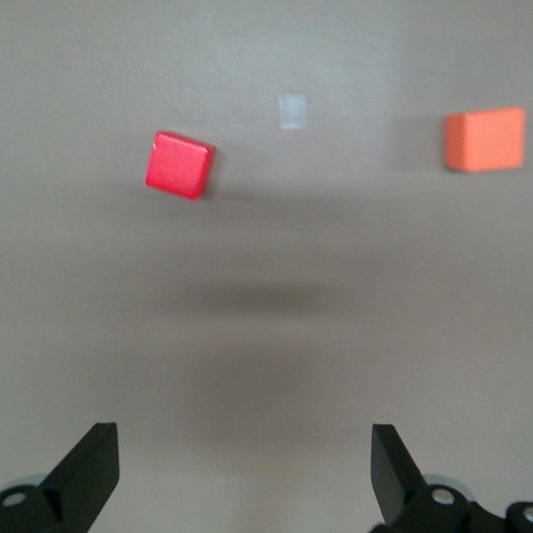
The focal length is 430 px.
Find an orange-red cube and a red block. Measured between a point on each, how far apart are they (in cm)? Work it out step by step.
Orange-red cube: at (483, 139), depth ~ 38.1 cm
Red block: at (179, 160), depth ~ 38.8 cm
Difference in the image plane ~ 27.3 cm
Depth difference = 38.8 - 38.1 = 0.7 cm
Total distance = sqrt(difference in the image plane**2 + depth difference**2) = sqrt(27.3**2 + 0.7**2) = 27.3 cm
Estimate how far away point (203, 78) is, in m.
0.40
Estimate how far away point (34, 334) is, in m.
0.48
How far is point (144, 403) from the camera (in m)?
0.51
